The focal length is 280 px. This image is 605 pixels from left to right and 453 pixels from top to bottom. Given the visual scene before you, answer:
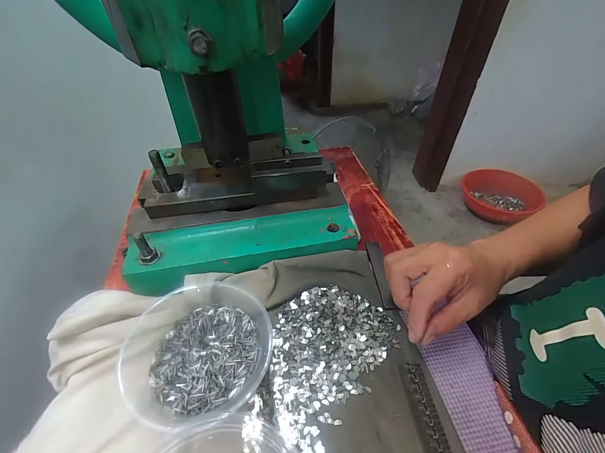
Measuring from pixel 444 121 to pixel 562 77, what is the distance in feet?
1.678

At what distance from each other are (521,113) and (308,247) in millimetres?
1592

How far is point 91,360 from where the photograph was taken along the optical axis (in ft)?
0.910

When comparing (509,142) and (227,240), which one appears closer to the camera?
(227,240)

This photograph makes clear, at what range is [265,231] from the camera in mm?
330

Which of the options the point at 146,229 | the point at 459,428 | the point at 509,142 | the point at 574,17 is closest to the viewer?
the point at 459,428

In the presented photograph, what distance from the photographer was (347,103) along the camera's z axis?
261.7cm

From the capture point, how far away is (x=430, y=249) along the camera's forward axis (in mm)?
261

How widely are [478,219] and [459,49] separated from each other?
2.689ft

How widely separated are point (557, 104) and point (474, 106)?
441 mm

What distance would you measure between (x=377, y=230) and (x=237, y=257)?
0.682 feet

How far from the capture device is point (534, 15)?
101.5 centimetres

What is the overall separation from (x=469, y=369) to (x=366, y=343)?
3.78 inches

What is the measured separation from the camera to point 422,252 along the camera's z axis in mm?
263

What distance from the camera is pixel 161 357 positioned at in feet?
0.838

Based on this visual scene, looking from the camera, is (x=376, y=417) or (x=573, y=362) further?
(x=376, y=417)

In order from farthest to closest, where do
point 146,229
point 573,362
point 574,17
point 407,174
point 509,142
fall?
1. point 407,174
2. point 509,142
3. point 574,17
4. point 146,229
5. point 573,362

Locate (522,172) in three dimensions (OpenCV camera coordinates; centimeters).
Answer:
(124.6, -30.5, 160.6)

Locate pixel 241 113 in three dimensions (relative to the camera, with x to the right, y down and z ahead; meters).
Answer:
(-0.066, -0.123, 0.308)

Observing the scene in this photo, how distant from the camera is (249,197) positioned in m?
0.337

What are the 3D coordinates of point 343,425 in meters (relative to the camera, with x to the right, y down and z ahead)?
(0.033, 0.163, 0.232)

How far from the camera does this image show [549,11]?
1.012 m

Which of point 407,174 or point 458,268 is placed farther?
point 407,174
